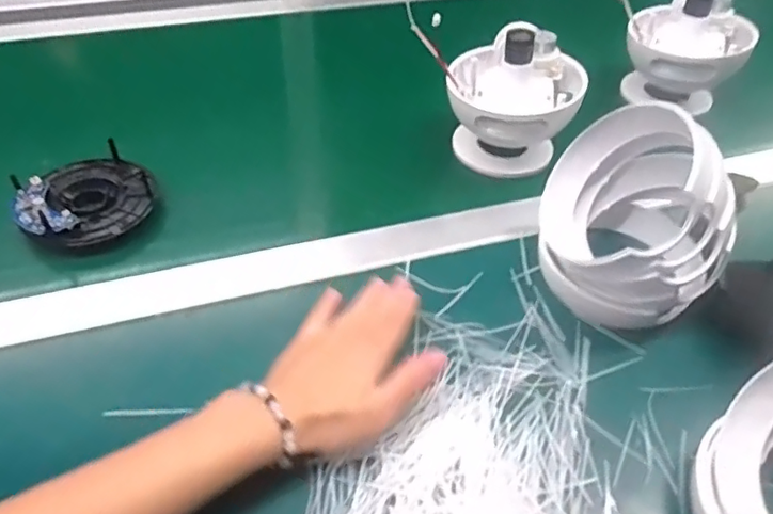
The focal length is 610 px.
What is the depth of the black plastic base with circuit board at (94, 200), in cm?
49.2
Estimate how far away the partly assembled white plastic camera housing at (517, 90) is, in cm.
55.5
